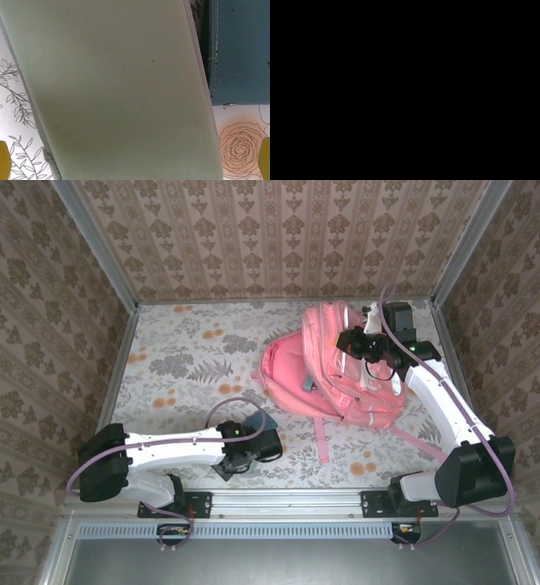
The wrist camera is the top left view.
1. How should I move — left/right, up/down — so the gripper aims at the blue wallet at (x=263, y=32)?
Right: 6.8 cm and up: 2.7 cm.
2. Would the gripper still be short of the blue wallet at (x=263, y=32) after advancing 4 cm in the direction it points? Return a boolean.
True
3. The gripper should point straight at the pale green pencil case at (x=101, y=45). How far must it move in each in-plane direction?
Left: 1.2 cm and up: 3.5 cm.
